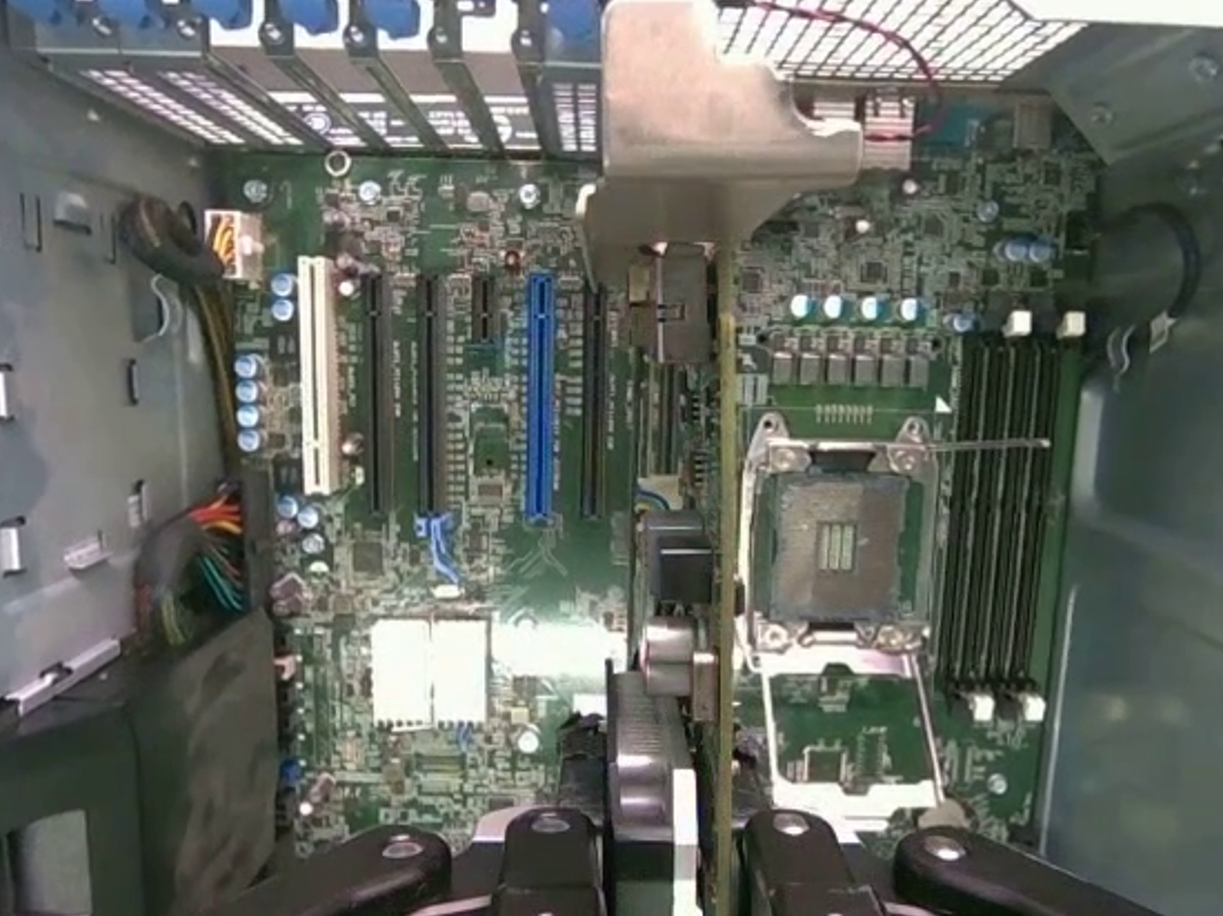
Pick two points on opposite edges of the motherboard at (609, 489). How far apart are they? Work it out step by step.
Real size ≈ 30.3 cm
Edges: (279, 497), (1066, 479)
Size in pixels = √((1066 - 279)² + (497 - 479)²) = 787 px
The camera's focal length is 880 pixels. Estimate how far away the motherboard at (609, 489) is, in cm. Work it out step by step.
Depth = focal length · real size / size in pixels = 880 · 30.3 / 787 = 33.9 cm
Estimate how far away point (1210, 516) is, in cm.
26.2
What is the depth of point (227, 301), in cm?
32.0
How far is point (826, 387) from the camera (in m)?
0.333
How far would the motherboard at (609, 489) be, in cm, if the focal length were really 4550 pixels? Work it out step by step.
Depth = focal length · real size / size in pixels = 4550 · 30.3 / 787 = 175.2 cm
